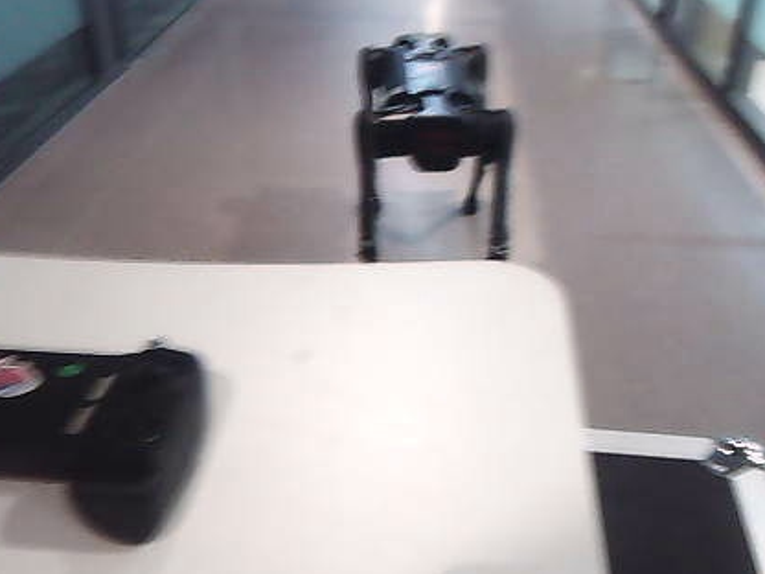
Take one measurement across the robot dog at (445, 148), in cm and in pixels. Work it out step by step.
True span ≈ 29.6 cm
Endpoints: (355, 148), (512, 148)
Span in the image = 512 - 355 = 157 px
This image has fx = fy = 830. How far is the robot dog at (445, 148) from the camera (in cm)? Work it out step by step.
Depth = focal length · true span / span in the image = 830 · 29.6 / 157 = 156.5 cm
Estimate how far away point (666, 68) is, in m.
3.199
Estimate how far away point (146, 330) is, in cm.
51.2
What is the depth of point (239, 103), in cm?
293.0
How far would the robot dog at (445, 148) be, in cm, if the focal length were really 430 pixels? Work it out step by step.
Depth = focal length · true span / span in the image = 430 · 29.6 / 157 = 81.1 cm
